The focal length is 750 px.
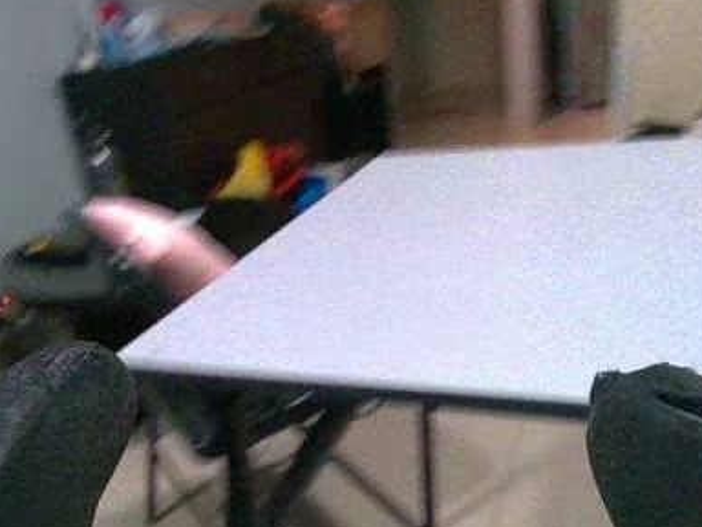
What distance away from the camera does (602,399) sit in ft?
0.33

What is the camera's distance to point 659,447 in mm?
85

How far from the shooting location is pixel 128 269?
95.0cm

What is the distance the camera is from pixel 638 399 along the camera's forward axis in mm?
90

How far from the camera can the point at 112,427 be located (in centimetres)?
8.8

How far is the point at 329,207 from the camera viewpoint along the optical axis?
900mm

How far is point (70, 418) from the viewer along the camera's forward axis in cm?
7.6

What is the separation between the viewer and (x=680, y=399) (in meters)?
0.09

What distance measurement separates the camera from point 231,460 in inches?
25.93
